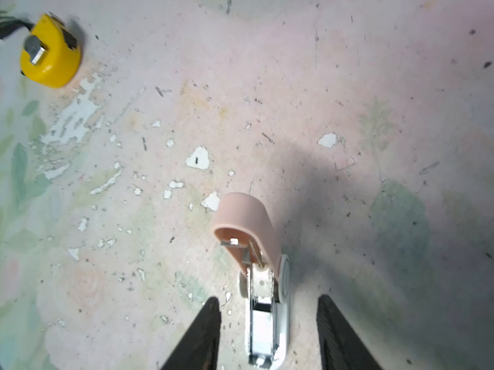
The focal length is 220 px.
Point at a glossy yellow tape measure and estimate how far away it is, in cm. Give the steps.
Location: (50, 56)
Endpoints: (36, 81), (65, 29)
Span in pixels = sqrt((65 - 36)^2 + (81 - 29)^2) = 60 px
Physical span ≈ 5.6 cm
Depth = focal length * physical span / span in pixels = 220 * 5.6 / 60 = 20.5 cm
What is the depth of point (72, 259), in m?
0.20
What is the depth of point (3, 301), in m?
0.22
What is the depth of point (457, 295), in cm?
12.4
